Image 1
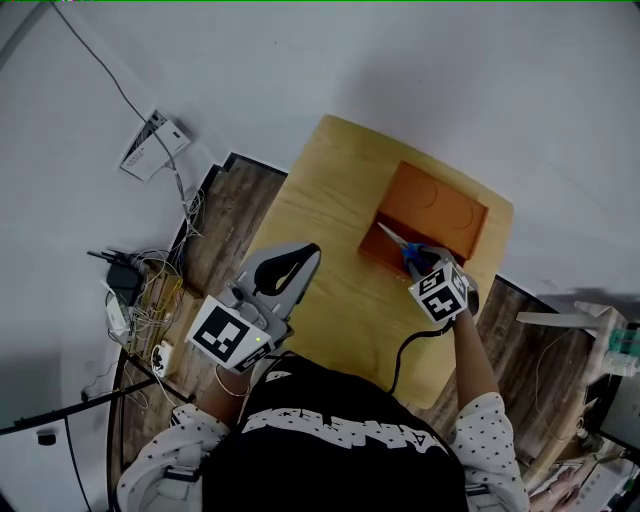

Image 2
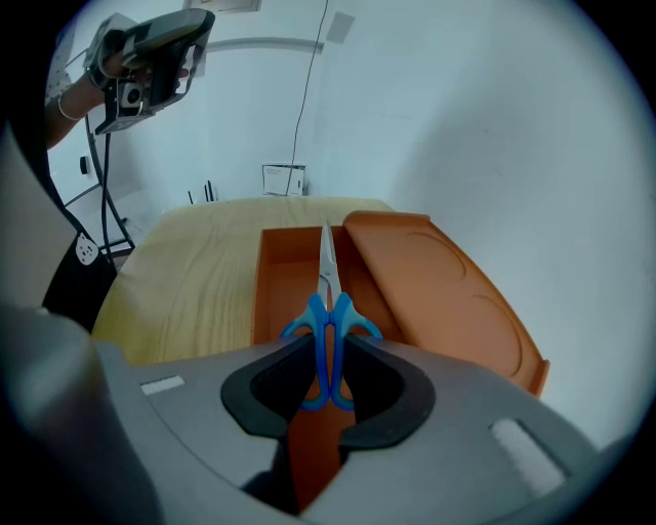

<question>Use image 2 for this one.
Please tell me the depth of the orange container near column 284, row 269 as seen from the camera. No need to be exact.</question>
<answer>About 20 centimetres.</answer>
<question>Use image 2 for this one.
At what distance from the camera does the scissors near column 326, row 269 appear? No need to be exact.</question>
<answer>About 12 centimetres.</answer>
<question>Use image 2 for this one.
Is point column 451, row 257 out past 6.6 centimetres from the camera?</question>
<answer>Yes.</answer>
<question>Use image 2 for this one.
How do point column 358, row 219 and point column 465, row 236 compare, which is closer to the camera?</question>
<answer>Point column 358, row 219.</answer>
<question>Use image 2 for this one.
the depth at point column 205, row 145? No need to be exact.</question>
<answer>About 72 centimetres.</answer>
